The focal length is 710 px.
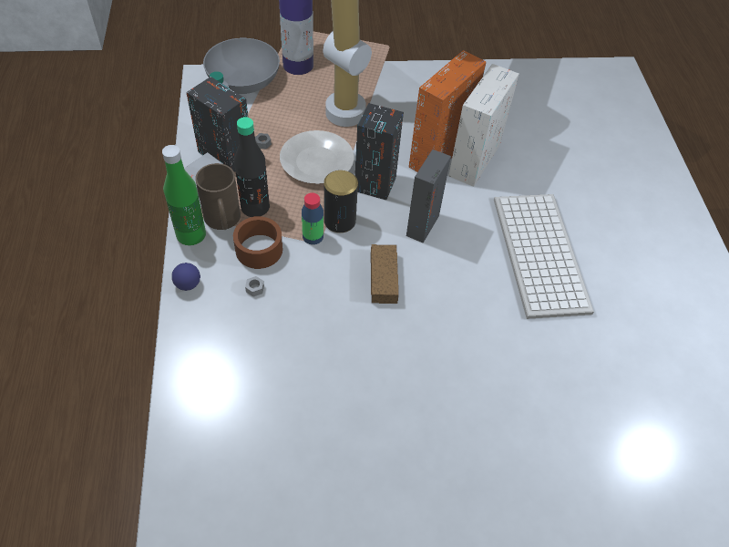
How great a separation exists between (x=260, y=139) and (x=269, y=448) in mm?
726

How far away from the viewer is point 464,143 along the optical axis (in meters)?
1.465

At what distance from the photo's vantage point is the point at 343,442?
46.74 inches

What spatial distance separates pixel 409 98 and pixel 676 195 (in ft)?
2.118

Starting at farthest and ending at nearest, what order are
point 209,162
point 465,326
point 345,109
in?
point 345,109, point 209,162, point 465,326

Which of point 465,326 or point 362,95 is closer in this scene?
point 465,326

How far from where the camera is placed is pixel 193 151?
156.7cm

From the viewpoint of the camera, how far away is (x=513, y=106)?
1.703m

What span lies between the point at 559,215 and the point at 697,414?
0.474 meters

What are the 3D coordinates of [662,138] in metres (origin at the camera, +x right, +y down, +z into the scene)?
(0.699, -0.317, 1.661)

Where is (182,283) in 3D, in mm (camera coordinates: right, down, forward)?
(-337, 19, 1315)

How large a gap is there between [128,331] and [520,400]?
140.9cm

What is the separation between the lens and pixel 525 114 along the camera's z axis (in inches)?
66.45

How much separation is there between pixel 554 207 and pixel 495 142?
7.64 inches

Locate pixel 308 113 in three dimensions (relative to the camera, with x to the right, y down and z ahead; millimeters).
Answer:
(-131, -373, 1656)

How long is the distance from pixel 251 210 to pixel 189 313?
256mm

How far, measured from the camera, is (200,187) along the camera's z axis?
53.32 inches

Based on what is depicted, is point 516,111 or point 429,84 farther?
point 516,111

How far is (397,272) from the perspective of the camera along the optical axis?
1.361m

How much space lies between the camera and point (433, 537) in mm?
1103

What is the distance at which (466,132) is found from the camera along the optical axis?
1441mm

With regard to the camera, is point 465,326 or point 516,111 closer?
point 465,326

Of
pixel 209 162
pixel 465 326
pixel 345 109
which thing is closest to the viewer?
pixel 465 326
